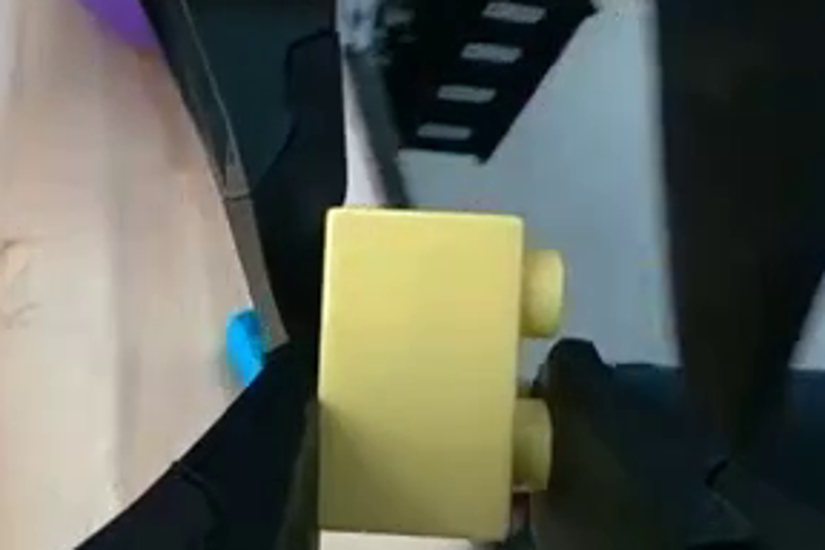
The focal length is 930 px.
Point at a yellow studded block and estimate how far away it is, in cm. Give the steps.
Location: (442, 290)
Opposite edges: (429, 534), (447, 213)
Size in pixels = √((447 - 429)² + (534 - 213)²) = 322 px
True size ≈ 3.1 cm
Distance = focal length × true size / size in pixels = 930 × 3.1 / 322 = 9.0 cm
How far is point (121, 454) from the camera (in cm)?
34.7
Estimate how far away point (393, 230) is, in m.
0.09
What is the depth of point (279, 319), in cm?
10.3
